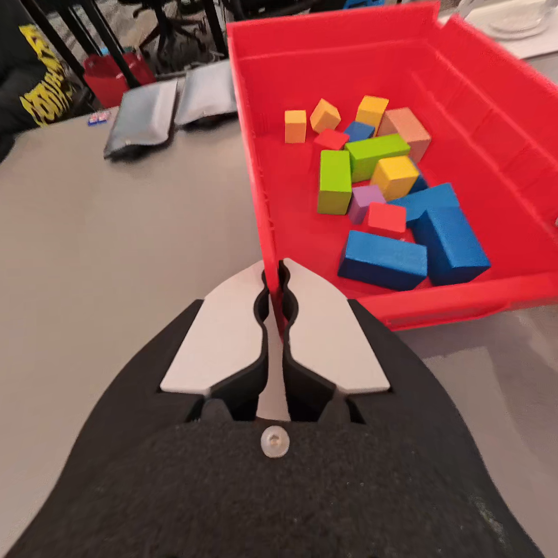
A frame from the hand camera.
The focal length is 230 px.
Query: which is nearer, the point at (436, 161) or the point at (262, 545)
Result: That would be the point at (262, 545).
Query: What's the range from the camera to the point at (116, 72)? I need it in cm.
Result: The camera is 168.5cm from the point at (116, 72).
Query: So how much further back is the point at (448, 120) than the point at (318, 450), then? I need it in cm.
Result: 18.2cm more distance.
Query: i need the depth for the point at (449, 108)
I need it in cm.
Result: I'd estimate 22.9cm.
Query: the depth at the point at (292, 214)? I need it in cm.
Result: The point at (292, 214) sits about 23.6cm away.
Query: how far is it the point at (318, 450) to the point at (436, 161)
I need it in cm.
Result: approx 30.1cm
